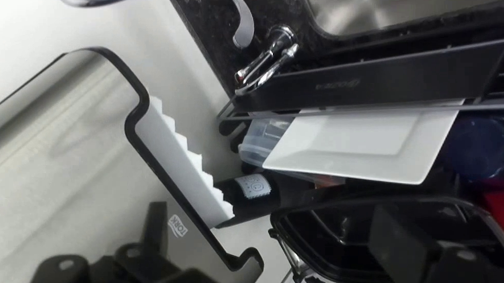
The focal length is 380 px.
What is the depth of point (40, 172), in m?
0.296
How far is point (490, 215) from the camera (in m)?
0.341
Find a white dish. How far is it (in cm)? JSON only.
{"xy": [376, 145], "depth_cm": 38.9}
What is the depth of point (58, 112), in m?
0.303
